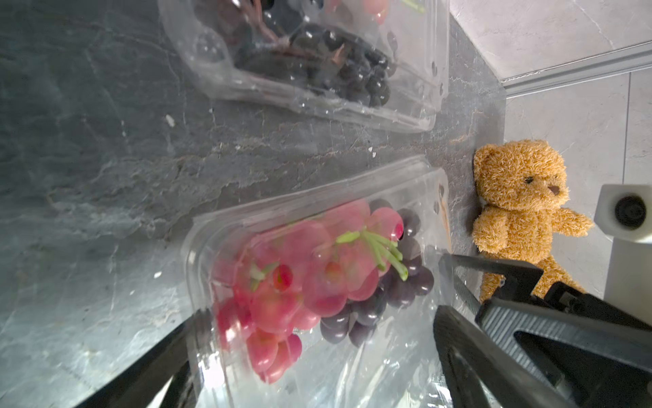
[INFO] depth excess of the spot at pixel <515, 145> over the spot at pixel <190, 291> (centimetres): 24.5
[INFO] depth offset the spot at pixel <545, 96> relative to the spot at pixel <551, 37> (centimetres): 11.3
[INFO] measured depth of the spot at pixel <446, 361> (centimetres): 8.8
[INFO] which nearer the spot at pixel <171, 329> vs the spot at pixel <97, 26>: spot at pixel <97, 26>
